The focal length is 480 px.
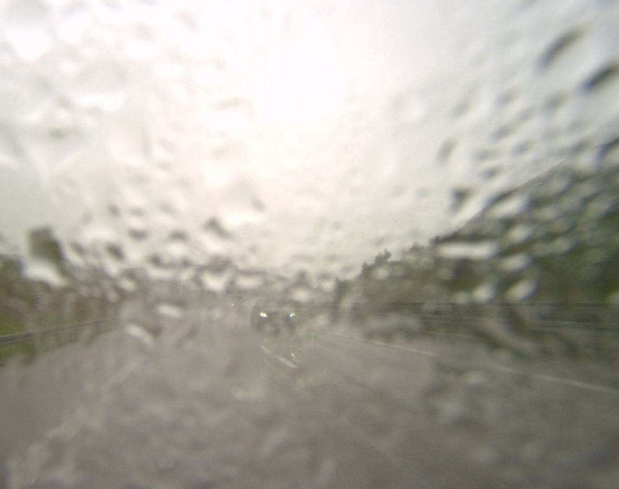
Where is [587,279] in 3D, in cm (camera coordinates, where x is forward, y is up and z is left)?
(4947, -359, -2267)

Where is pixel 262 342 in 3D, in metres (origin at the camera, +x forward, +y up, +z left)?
(18.93, -3.87, 2.00)

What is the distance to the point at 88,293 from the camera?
5123cm

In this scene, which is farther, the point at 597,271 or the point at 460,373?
the point at 597,271

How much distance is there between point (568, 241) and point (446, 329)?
41944 millimetres

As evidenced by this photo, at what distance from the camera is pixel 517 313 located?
58.3 feet

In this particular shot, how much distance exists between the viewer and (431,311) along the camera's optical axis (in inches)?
1097

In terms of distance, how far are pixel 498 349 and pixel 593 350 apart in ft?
13.4

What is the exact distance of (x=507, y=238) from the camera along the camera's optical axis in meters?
78.1

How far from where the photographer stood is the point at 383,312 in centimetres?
2984

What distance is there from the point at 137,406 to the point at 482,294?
61.4 m

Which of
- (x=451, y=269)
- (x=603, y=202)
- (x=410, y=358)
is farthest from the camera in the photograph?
(x=451, y=269)

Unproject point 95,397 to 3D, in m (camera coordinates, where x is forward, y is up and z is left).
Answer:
(7.59, -2.66, 3.75)

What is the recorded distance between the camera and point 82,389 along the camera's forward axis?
27.9ft

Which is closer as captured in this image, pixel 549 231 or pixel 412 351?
pixel 412 351

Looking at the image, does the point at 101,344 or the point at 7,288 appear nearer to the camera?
the point at 101,344

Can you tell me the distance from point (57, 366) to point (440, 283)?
243ft

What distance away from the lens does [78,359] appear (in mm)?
13400

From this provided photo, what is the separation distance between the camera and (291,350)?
1539 cm

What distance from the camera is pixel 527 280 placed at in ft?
198

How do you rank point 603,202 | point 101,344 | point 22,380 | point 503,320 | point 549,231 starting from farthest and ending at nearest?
point 549,231
point 603,202
point 503,320
point 101,344
point 22,380

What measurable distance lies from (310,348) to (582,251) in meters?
44.5

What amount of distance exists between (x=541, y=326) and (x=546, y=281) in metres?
42.5
